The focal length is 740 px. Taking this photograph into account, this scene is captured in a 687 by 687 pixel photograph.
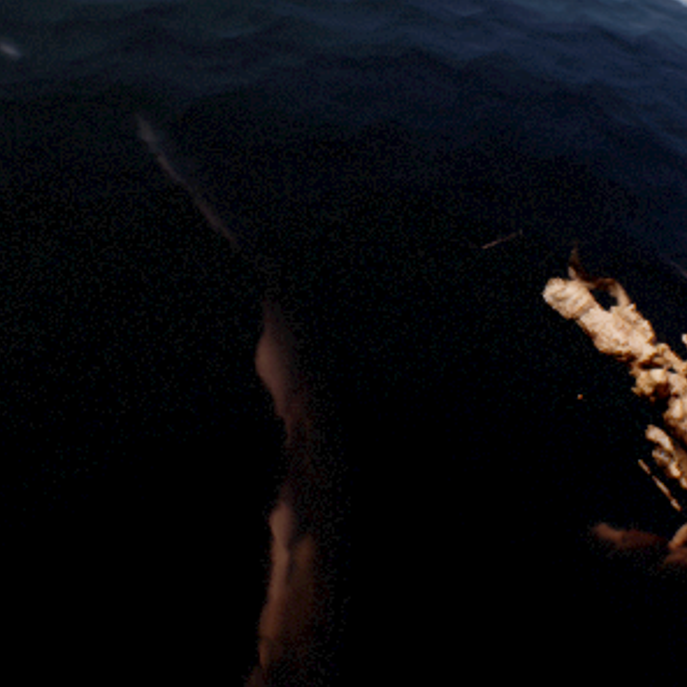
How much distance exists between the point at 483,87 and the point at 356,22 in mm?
9874

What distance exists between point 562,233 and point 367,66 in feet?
53.7

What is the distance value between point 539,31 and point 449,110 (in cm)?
1673

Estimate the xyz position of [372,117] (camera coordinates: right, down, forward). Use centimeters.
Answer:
(174, -1314, 4117)

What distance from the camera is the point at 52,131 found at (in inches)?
1344

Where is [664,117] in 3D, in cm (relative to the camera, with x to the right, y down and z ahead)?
(2320, -1627, 5020)

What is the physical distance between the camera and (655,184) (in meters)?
44.3

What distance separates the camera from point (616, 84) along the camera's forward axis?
5146cm

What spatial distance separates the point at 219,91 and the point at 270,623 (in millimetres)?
26835

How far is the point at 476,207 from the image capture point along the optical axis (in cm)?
3849

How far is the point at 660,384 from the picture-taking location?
32.5m

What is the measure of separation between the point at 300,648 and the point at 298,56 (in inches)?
1282

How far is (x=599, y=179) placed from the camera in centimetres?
4305

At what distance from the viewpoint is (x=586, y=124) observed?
46.8 metres

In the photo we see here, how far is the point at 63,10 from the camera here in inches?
1579

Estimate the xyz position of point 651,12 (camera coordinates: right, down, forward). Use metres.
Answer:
(28.25, -30.16, 62.25)

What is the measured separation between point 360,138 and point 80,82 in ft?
48.6

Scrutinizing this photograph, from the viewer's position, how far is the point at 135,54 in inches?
1546
